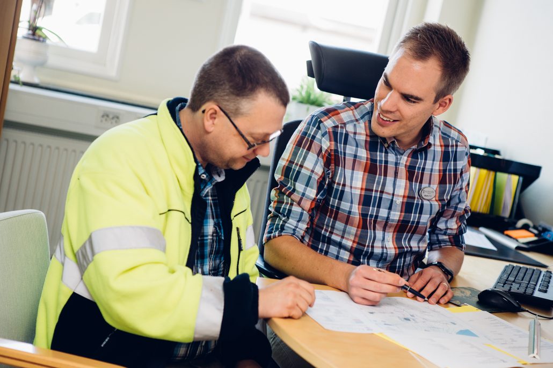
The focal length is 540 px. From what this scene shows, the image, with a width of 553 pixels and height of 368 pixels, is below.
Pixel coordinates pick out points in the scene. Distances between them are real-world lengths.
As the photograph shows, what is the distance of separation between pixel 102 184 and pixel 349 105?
3.04 ft

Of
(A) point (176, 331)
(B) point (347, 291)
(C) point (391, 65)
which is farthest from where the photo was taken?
(C) point (391, 65)

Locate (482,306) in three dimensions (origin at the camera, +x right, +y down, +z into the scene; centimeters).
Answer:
(53, 32, 138)

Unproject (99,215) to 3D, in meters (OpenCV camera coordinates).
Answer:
(-0.33, 0.06, 1.00)

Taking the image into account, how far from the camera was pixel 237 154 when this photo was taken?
3.96 feet

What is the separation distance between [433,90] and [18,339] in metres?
1.24

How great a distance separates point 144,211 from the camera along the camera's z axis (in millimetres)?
1038

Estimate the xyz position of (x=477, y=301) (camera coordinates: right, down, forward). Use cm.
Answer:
(53, 31, 141)

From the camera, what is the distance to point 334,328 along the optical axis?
106 cm

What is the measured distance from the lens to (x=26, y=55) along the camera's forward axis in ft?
8.22

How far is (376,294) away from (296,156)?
0.52 m

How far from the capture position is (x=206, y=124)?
1.18 m

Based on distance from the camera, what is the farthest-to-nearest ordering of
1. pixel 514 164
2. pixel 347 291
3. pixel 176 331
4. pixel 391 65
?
pixel 514 164, pixel 391 65, pixel 347 291, pixel 176 331

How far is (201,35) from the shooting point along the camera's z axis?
9.16ft

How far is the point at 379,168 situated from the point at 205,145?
62 centimetres

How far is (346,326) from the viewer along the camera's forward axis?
3.53 feet

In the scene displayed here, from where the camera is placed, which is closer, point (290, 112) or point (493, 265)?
point (493, 265)

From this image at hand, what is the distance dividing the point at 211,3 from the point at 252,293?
208 cm

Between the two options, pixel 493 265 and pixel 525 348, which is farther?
pixel 493 265

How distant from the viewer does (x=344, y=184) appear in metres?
1.59

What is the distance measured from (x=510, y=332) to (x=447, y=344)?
238 millimetres

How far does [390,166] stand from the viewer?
1.63 m

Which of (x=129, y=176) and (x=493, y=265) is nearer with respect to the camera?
(x=129, y=176)
